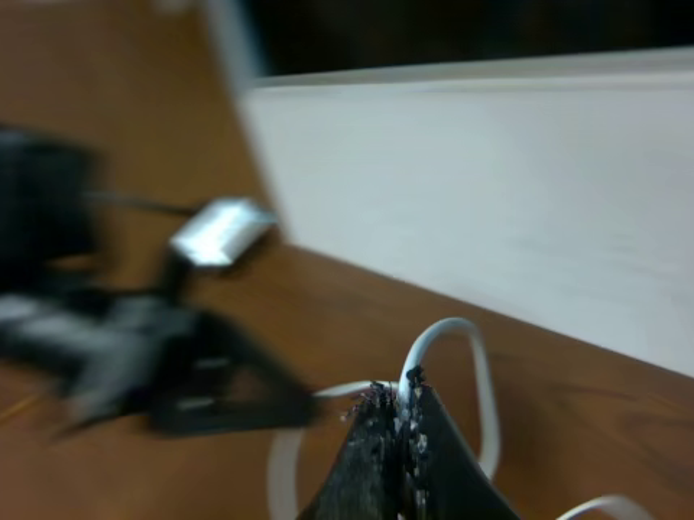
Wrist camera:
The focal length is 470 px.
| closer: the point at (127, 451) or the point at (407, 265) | point at (127, 451) |
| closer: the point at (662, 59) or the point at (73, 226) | point at (73, 226) |
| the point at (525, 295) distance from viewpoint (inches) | 27.4 |
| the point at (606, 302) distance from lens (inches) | 23.4 |
